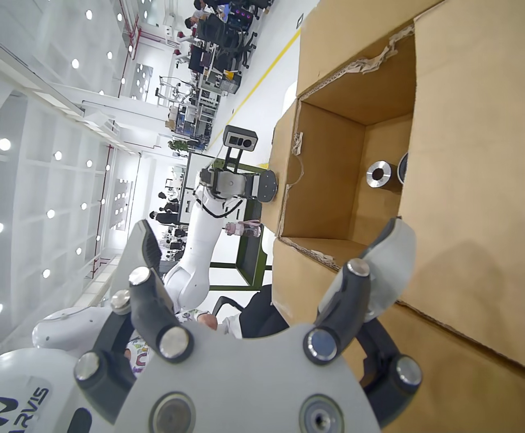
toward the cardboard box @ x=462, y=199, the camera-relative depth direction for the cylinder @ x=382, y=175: closer
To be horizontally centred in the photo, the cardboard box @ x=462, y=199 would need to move left.
